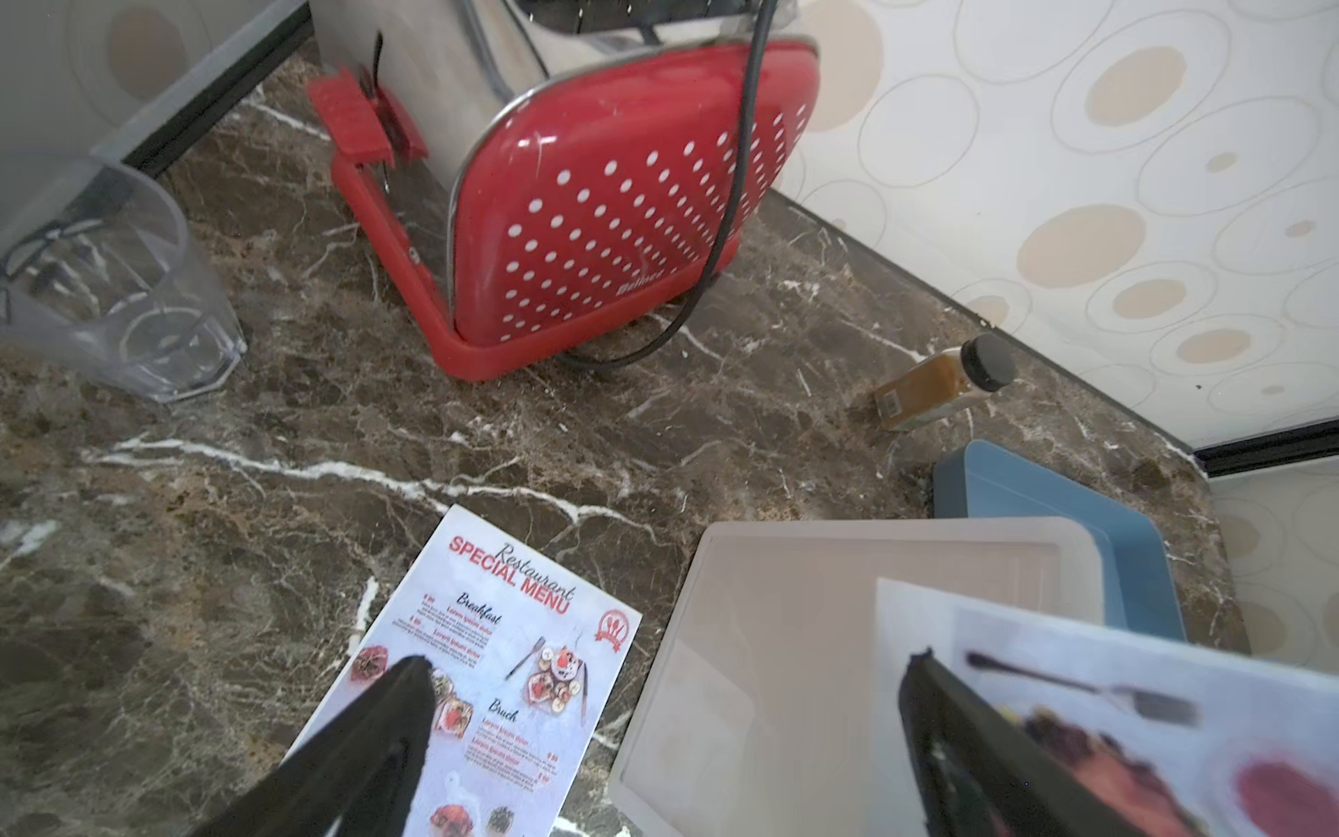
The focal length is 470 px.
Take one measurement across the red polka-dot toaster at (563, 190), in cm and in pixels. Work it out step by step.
Real size ≈ 28.1 cm
Edge pixels: (340, 190), (765, 190)
Size in the image = 765 - 340 = 425 px
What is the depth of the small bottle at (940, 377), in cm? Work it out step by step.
Real size ≈ 4.7 cm
Edge pixels: (932, 357), (955, 411)
Size in the image = √((955 - 932)² + (411 - 357)²) = 59 px
Depth = focal length × real size / size in the image = 470 × 4.7 / 59 = 37.4 cm
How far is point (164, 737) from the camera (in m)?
0.22
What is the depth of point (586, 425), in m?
0.34
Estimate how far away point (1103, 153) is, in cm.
42.8
